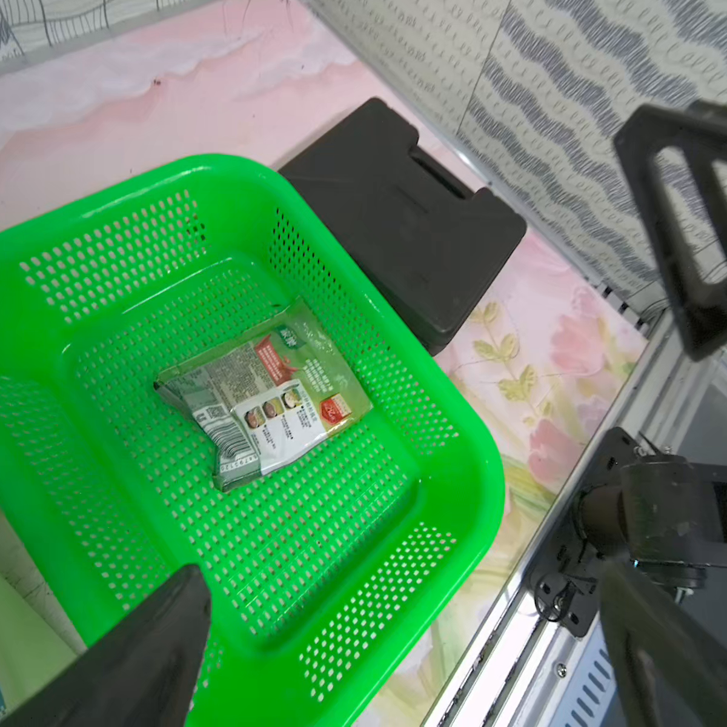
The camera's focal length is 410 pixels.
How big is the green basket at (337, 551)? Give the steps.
True size ~ 37.4 cm
Edges: (37, 218), (392, 670)
Size in the image = sqrt((392 - 37)**2 + (670 - 218)**2) = 575 px
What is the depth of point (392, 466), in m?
0.387
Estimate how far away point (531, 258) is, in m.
0.530
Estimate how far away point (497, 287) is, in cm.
50.0
